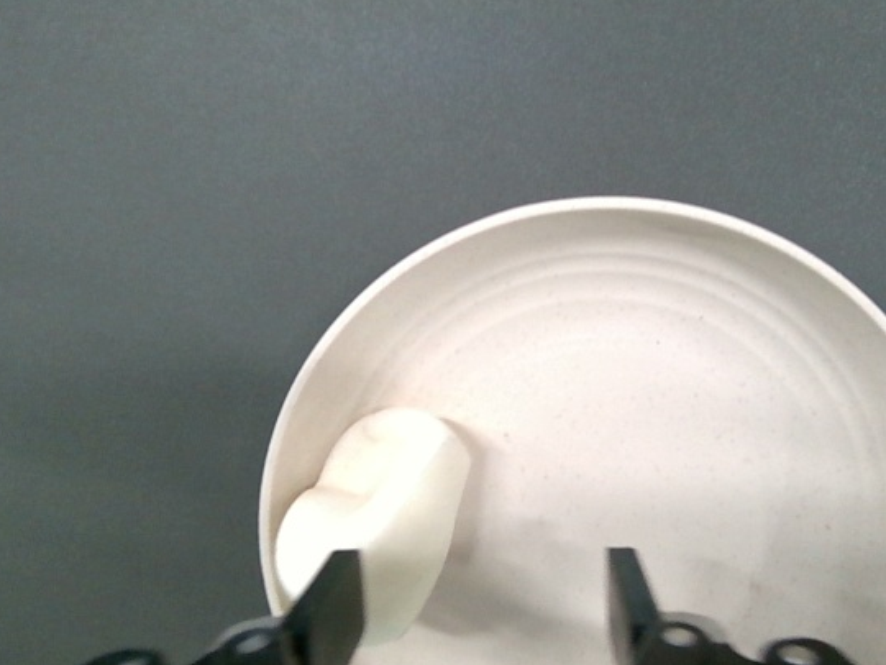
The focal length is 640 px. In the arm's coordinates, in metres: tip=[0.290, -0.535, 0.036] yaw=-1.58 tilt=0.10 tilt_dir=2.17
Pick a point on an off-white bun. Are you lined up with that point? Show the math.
Off-white bun: pixel (378, 519)
Where the gripper would land: (503, 539)
Error right in the picture: about -0.028 m
Error up in the picture: about 0.021 m
Picture right, in the arm's axes = (cos(yaw), sin(yaw)) = (cos(-1.58), sin(-1.58)) = (-0.009, -1.000)
Picture up, in the arm's axes = (-sin(yaw), cos(yaw)) = (1.000, -0.009)
Move = error right * picture right + error up * picture up = -0.028 * (-0.009, -1.000) + 0.021 * (1.000, -0.009) = (0.021, 0.028) m
New position = tip + move = (0.290, -0.535) + (0.021, 0.028) = (0.311, -0.507) m
Distance to move = sqrt(0.021^2 + 0.028^2) = 0.035 m
Lined up (within 0.02 m)? 0.035 >= 0.02, so no
